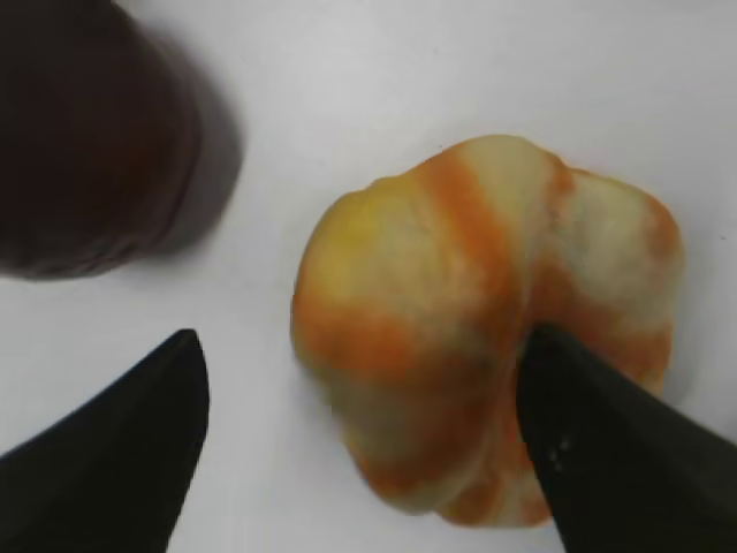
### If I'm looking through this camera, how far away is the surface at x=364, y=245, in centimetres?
around 10 centimetres

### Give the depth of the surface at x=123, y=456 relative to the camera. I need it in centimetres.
around 8 centimetres

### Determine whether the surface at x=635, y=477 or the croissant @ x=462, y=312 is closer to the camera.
the surface at x=635, y=477

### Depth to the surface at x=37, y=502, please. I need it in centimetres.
around 6 centimetres

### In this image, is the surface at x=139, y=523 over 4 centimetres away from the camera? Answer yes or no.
yes

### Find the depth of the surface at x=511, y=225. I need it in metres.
around 0.10 metres

